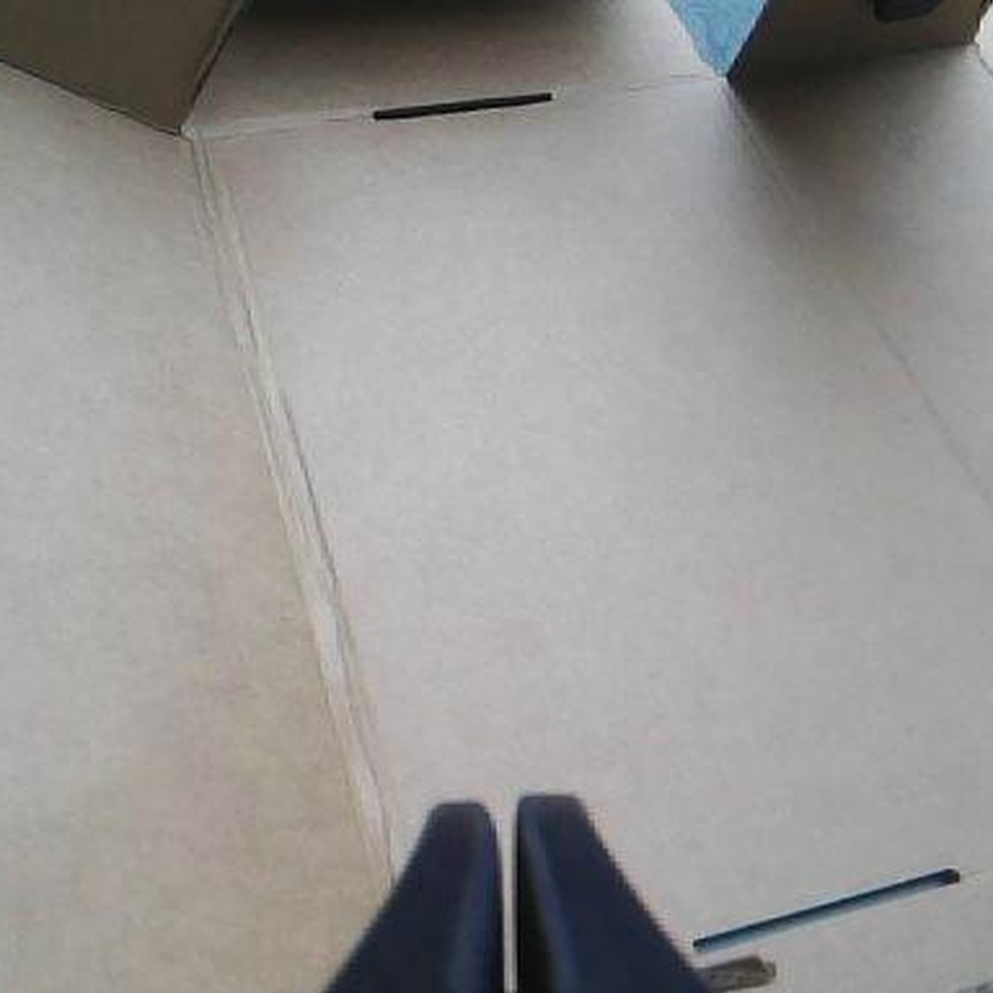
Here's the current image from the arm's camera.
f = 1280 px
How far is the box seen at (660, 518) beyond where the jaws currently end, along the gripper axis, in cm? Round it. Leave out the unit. 20
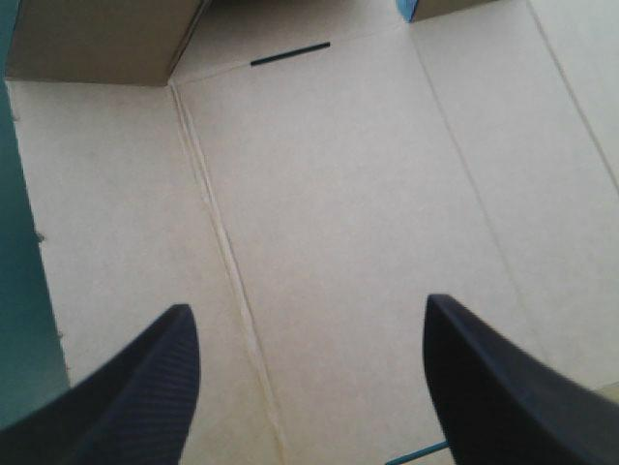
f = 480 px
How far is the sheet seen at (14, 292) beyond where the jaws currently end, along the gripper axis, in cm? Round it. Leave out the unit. 17
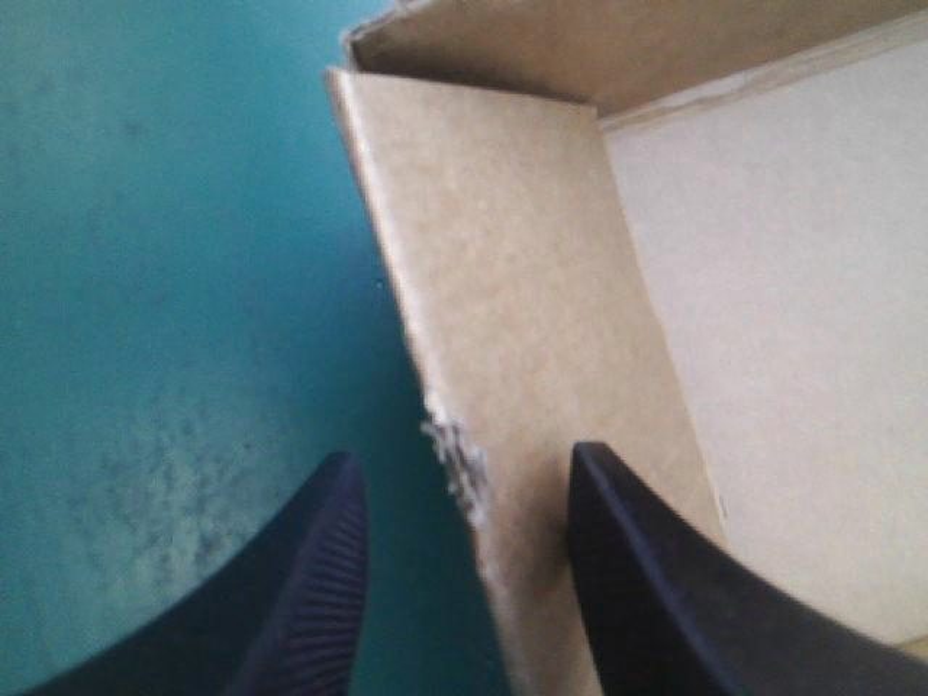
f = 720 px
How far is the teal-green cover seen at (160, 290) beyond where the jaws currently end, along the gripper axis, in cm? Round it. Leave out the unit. 11
